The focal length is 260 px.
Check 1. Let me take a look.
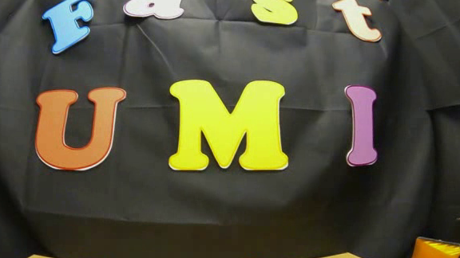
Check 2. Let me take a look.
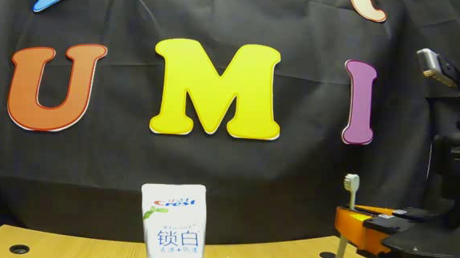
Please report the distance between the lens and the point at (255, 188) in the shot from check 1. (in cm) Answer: Roughly 69.0 cm.
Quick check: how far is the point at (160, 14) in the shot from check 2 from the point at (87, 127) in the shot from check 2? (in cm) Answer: I'd say 41.2 cm.
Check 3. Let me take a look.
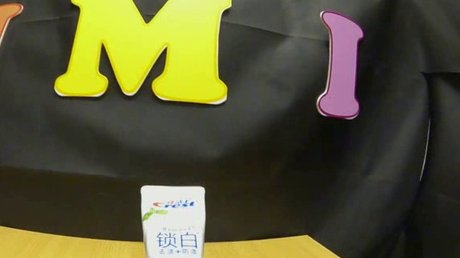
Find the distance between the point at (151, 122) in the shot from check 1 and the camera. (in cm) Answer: The camera is 68.1 cm from the point at (151, 122) in the shot from check 1.
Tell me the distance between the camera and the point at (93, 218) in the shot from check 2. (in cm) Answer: Roughly 54.2 cm.
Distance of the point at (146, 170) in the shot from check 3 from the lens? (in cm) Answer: Depth: 45.8 cm.
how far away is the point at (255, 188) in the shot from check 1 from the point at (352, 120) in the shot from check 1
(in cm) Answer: Best guess: 41.7 cm.
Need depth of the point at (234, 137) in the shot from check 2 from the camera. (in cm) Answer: The point at (234, 137) in the shot from check 2 sits about 66.0 cm away.
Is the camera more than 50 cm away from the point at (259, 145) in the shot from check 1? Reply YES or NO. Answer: YES
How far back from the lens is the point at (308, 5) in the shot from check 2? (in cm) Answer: Roughly 74.7 cm from the viewpoint.
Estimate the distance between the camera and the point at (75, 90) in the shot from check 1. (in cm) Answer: The depth is 66.2 cm.
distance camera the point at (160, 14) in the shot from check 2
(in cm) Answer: It's roughly 64.4 cm from the lens.
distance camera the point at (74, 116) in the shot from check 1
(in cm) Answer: Roughly 63.8 cm from the viewpoint.
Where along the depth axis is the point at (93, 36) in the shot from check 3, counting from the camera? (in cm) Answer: 42.4 cm from the camera.
